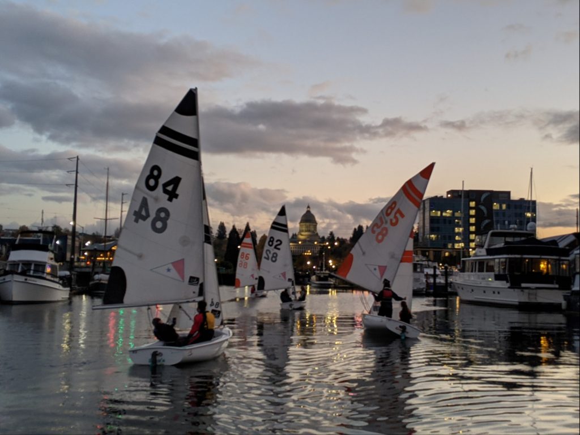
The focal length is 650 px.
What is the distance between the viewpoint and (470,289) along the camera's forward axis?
62.1 meters

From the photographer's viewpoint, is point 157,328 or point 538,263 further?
point 538,263

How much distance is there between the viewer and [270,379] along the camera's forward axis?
18.3 metres

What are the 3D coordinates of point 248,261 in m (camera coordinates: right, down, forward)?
(-3.99, 4.32, 63.34)

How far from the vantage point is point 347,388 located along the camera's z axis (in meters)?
16.8

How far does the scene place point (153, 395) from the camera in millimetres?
16109

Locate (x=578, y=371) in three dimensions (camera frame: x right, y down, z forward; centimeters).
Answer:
(866, 463, 1962)

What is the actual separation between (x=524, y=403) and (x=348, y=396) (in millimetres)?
4047

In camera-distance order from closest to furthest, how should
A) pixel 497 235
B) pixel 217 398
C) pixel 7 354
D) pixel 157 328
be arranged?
pixel 217 398 < pixel 157 328 < pixel 7 354 < pixel 497 235

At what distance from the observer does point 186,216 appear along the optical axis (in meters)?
21.4

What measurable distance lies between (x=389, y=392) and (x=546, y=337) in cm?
1699

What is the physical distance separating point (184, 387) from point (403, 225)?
16.9m

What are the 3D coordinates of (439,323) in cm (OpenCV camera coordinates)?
(882, 624, 3856)

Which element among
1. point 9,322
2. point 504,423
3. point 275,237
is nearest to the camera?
point 504,423

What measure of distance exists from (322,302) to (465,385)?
46.8 meters

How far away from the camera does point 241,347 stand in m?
25.7

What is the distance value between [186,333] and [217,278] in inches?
133

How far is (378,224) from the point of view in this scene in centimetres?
3186

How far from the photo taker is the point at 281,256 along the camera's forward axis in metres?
54.0

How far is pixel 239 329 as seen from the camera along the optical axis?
33906mm

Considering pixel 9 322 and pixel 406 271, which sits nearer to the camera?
pixel 406 271

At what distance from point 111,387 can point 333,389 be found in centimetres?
586

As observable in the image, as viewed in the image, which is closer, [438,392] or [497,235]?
[438,392]
